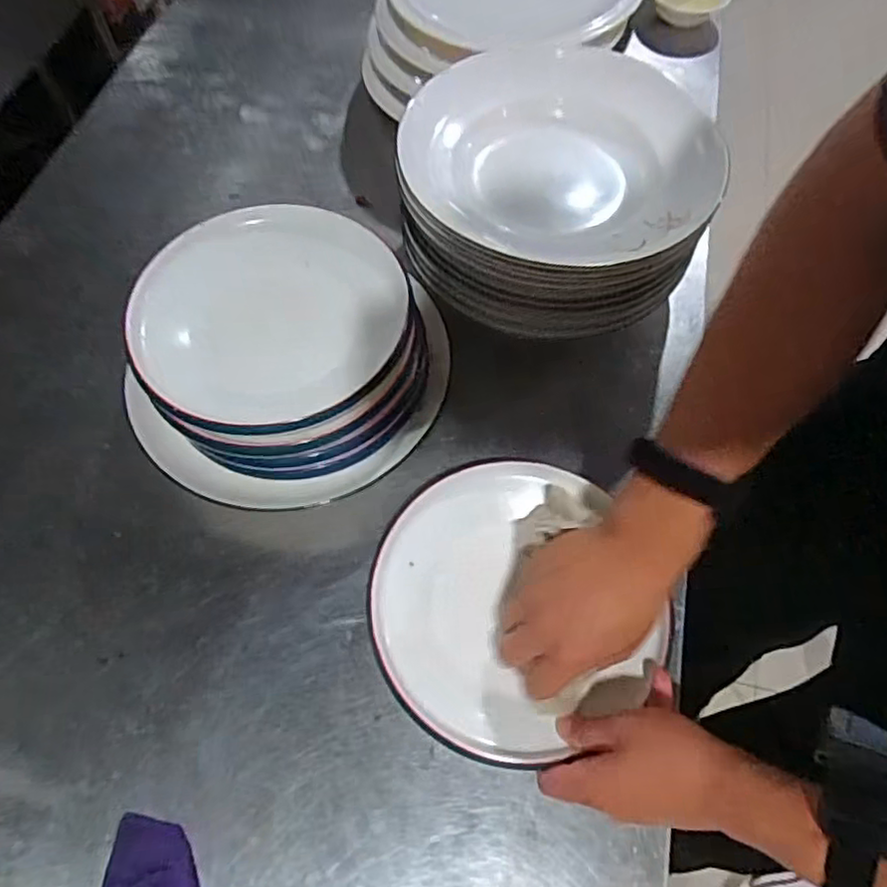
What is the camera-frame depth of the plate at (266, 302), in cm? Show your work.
Opposite edges: (124, 314), (408, 314)
Actual span across the line of sight ≈ 24.5 cm
Span in the image = 408 - 124 = 284 px
Focal length ≈ 630 px
Distance from the camera = focal length * actual span / span in the image = 630 * 24.5 / 284 = 54.3 cm
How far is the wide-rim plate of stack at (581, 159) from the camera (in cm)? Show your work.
Opposite edges: (397, 157), (728, 157)
Actual span across the line of sight ≈ 32.1 cm
Span in the image = 728 - 397 = 331 px
Distance from the camera = focal length * actual span / span in the image = 630 * 32.1 / 331 = 61.1 cm
